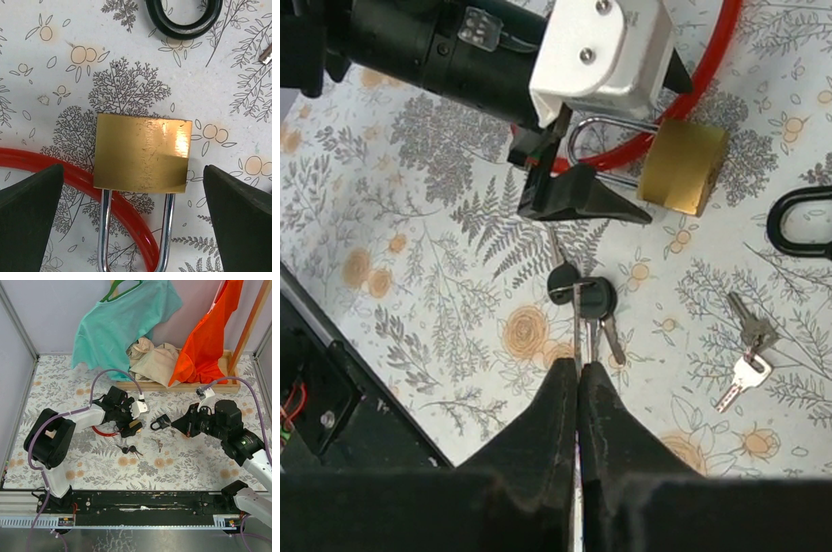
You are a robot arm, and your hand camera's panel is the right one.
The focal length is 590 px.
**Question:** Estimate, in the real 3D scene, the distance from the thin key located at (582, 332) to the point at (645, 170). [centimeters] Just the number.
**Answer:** 11.7

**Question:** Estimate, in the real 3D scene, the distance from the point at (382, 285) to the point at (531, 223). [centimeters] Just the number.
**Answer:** 16.5

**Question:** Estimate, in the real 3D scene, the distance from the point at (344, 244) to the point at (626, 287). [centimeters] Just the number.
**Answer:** 31.6

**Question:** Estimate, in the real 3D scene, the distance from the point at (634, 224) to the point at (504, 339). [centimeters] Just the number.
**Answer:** 13.0

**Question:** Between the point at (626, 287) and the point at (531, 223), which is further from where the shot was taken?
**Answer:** point at (531, 223)

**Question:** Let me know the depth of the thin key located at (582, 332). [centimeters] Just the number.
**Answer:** 40.2

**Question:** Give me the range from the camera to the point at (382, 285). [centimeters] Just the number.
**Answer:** 53.4

